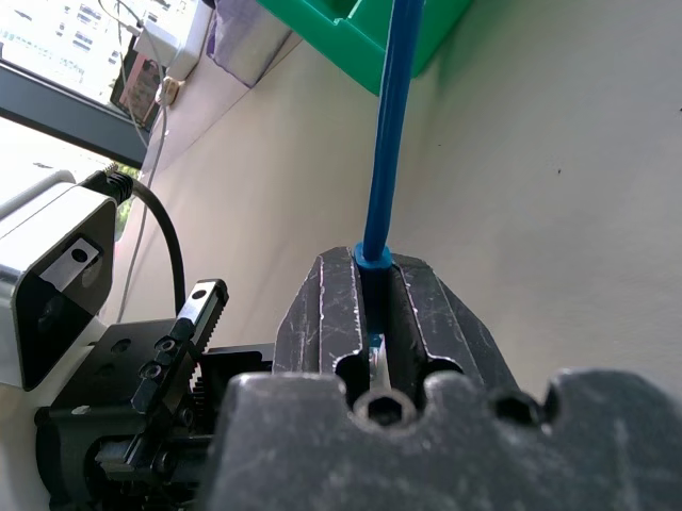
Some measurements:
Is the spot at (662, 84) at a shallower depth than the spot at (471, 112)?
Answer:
Yes
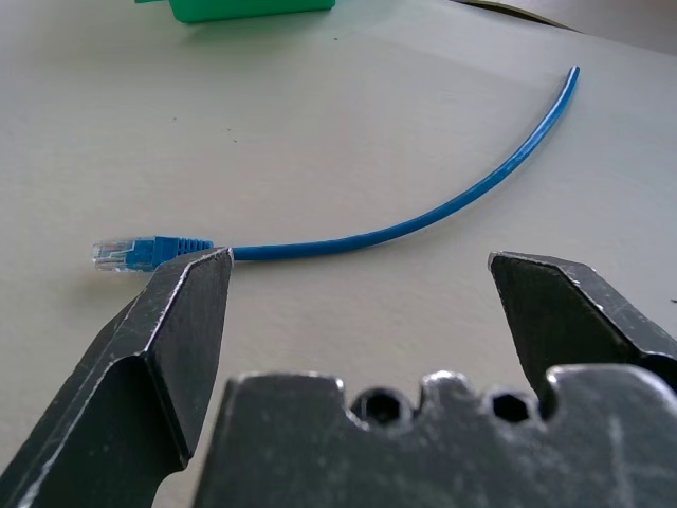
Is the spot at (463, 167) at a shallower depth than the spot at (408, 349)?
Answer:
No
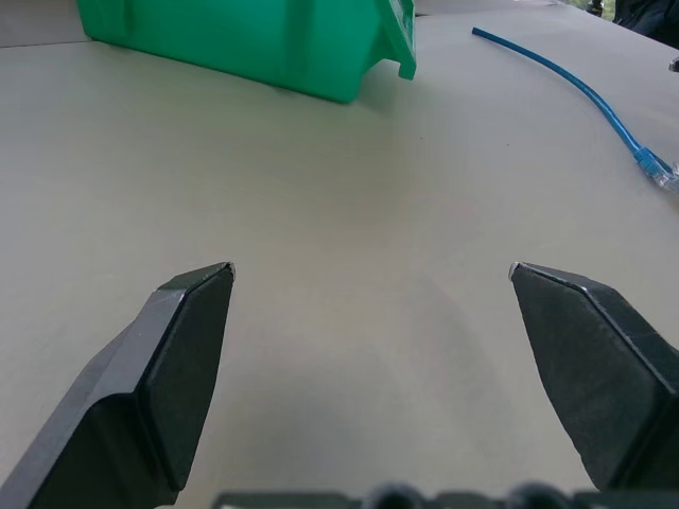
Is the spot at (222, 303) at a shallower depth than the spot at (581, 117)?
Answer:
Yes
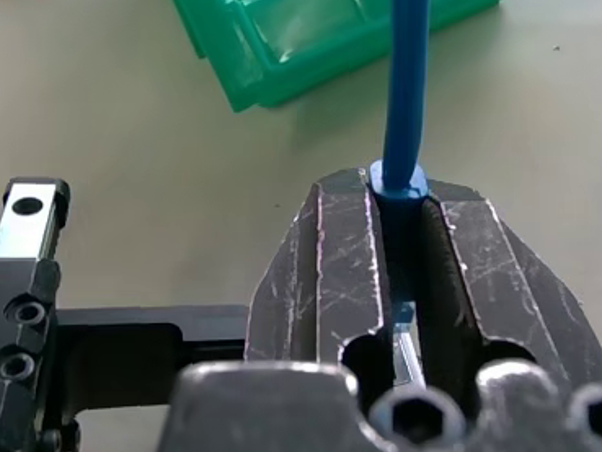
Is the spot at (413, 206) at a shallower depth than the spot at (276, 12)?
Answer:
Yes
